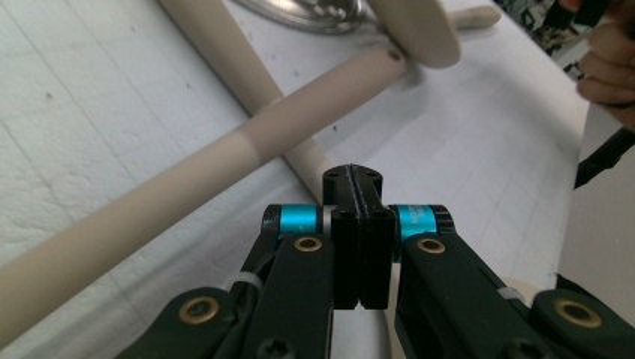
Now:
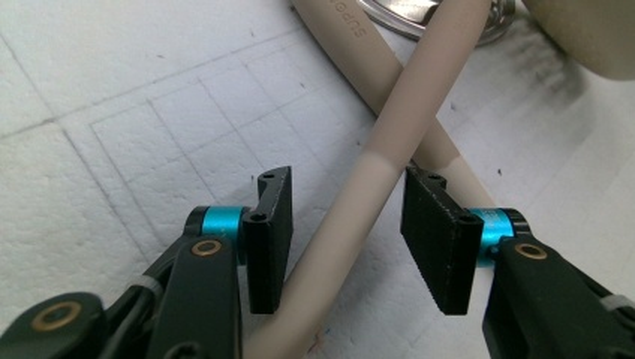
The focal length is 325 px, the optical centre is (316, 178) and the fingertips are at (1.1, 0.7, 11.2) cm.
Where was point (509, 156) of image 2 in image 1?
[347, 119]
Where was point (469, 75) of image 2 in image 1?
[317, 53]
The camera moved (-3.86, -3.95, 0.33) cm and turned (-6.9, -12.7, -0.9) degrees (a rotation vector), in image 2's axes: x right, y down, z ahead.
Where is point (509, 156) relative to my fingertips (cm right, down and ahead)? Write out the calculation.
Match in image 1: (347, 119)
Lens distortion: small
With the camera's turn undone = (347, 119) rotated by (6.9, 12.7, 0.9) degrees = (426, 74)
Disparity in x = 426 - 509 = -83 px
Pixels from centre = 426 - 316 = 110 px
Depth = (focal length * move right - pixels from centre * move ahead) / disparity = (325 * (-3.86) - 110 * 0.33) / (-83) = (-1254.5 - 36.3) / (-83) = -1290.8 / (-83) = 15.6 cm
Right of the camera = (x - centre x) * depth / focal length = (509 - 316) * 15.6 / 325 = 9.3 cm
Down from the camera = (y - centre y) * depth / focal length = (156 - 178) * 15.6 / 325 = -1.1 cm
Offset = (right, down, depth) - fingertips = (9.3, -1.1, 15.6) - (1.1, 0.7, 11.2) = (8.2, -1.8, 4.4) cm
If I closed now, would that point be between the fingertips? no
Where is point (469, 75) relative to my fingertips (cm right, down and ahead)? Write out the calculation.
Match in image 1: (317, 53)
Lens distortion: small
With the camera's turn undone = (317, 53) rotated by (6.9, 12.7, 0.9) degrees = (395, 2)
Disparity in x = 395 - 469 = -74 px
Pixels from centre = 395 - 316 = 79 px
Depth = (focal length * move right - pixels from centre * move ahead) / disparity = (325 * (-3.86) - 79 * 0.33) / (-74) = (-1254.5 - 26.07) / (-74) = -1280.57 / (-74) = 17.3 cm
Right of the camera = (x - centre x) * depth / focal length = (469 - 316) * 17.3 / 325 = 8.1 cm
Down from the camera = (y - centre y) * depth / focal length = (75 - 178) * 17.3 / 325 = -5.5 cm
Offset = (right, down, depth) - fingertips = (8.1, -5.5, 17.3) - (1.1, 0.7, 11.2) = (7.0, -6.2, 6.1) cm
If I closed now, would that point be between the fingertips? no
